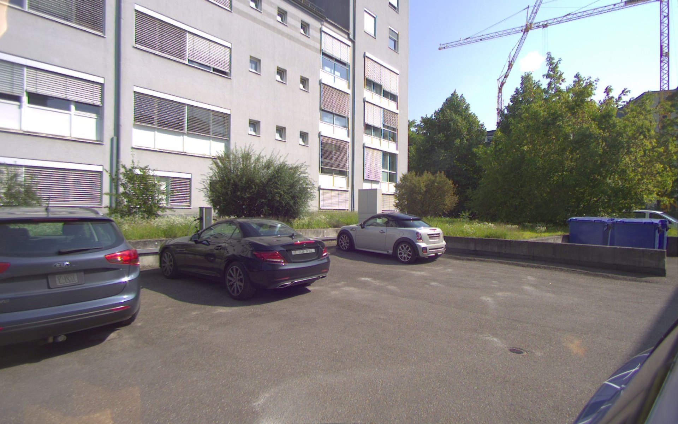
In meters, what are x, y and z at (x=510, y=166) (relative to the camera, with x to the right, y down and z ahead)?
(9.01, -2.06, 17.99)

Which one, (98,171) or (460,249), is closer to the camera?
(460,249)

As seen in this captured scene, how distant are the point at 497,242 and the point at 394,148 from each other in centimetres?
1714

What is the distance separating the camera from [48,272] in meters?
3.38

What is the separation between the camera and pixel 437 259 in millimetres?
10597

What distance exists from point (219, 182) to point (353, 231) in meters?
4.83

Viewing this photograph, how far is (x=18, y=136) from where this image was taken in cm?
1099

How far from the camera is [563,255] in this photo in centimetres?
930

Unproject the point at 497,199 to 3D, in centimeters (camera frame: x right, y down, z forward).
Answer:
(901, -47, 1934)

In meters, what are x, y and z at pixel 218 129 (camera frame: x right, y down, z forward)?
(-5.36, -3.49, 16.17)

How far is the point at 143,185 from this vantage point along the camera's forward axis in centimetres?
1180

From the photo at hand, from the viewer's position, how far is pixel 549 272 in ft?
28.0

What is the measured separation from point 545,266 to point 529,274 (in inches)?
47.0

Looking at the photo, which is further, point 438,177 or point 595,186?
point 438,177

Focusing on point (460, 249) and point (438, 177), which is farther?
point (438, 177)

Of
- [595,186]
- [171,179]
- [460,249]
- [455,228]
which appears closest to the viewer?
[460,249]

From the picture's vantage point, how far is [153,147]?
14.1m

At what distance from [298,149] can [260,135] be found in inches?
102

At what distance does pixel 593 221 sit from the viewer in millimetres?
12573

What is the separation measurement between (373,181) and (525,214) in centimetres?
1040

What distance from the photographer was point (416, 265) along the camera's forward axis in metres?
9.47

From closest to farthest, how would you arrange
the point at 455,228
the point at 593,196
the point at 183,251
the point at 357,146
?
1. the point at 183,251
2. the point at 455,228
3. the point at 593,196
4. the point at 357,146

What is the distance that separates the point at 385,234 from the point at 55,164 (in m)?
11.1
